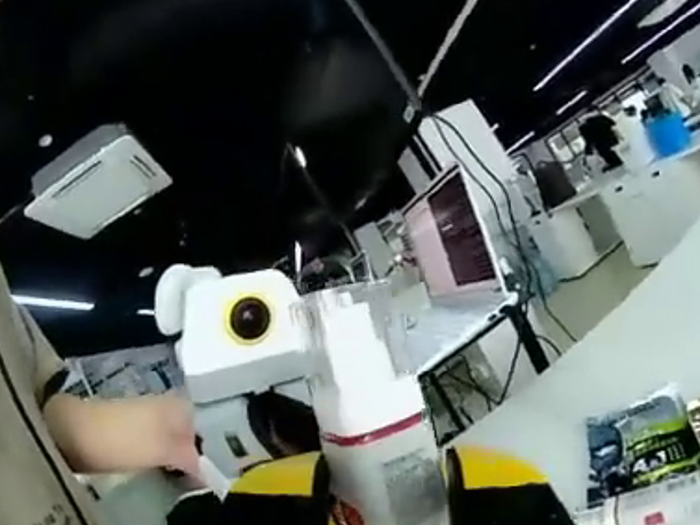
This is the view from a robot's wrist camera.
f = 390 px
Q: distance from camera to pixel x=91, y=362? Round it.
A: 464 cm.
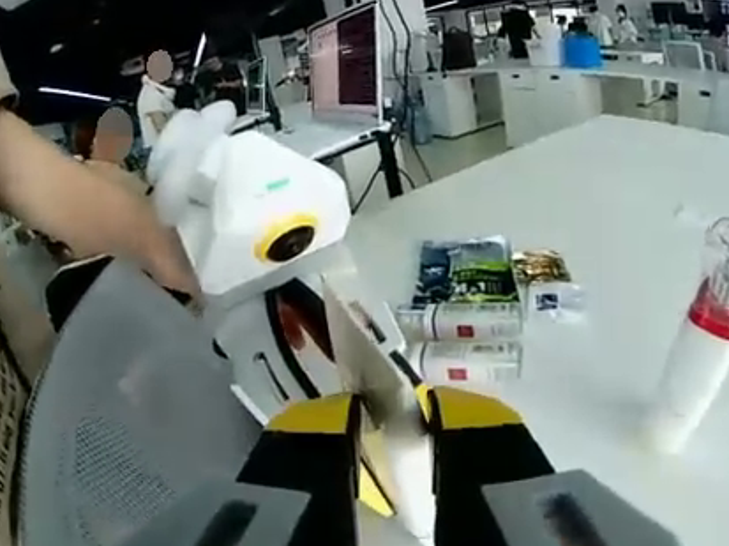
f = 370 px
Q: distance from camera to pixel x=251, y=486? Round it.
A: 7 cm.
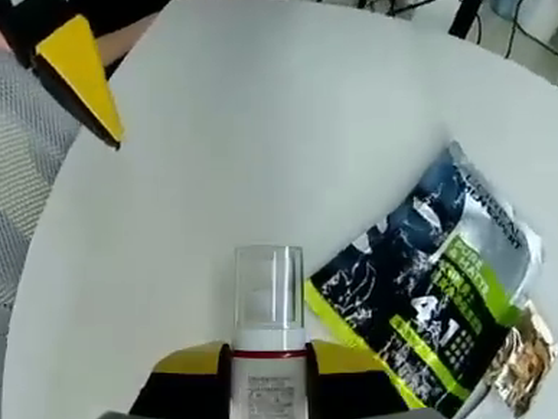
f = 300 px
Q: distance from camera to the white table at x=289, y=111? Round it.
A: 20 cm.
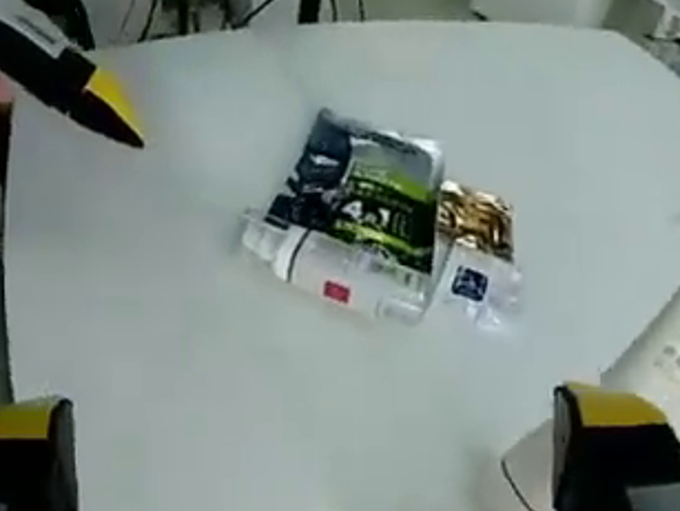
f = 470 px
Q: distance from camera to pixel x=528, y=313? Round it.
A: 30 cm.
